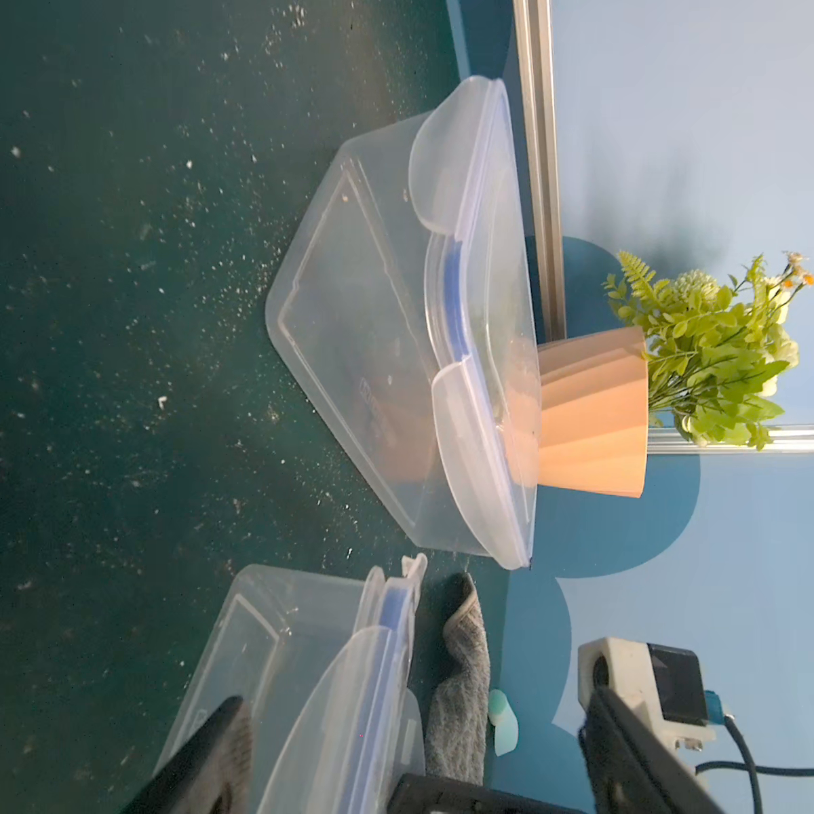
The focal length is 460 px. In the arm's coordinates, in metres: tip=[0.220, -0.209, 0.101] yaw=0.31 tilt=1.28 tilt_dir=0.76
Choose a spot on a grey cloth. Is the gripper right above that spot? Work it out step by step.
Grey cloth: pixel (457, 713)
Spot straight below the gripper: (107, 639)
Gap right in the image: about 0.256 m
Gap up in the image: about -0.162 m
Image right, in the arm's axes = (cos(yaw), sin(yaw)) = (cos(0.31), sin(0.31)) = (0.952, 0.305)
Image up, in the arm's axes = (-sin(yaw), cos(yaw)) = (-0.305, 0.952)
Move = gap right * image right + gap up * image up = 0.256 * (0.952, 0.305) + (-0.162) * (-0.305, 0.952) = (0.293, -0.076) m
New position = tip + move = (0.220, -0.209) + (0.293, -0.076) = (0.513, -0.285) m
Length of the move = sqrt(0.293^2 + (-0.076)^2) = 0.303 m
Lined up (within 0.02 m)? 0.303 >= 0.02, so no
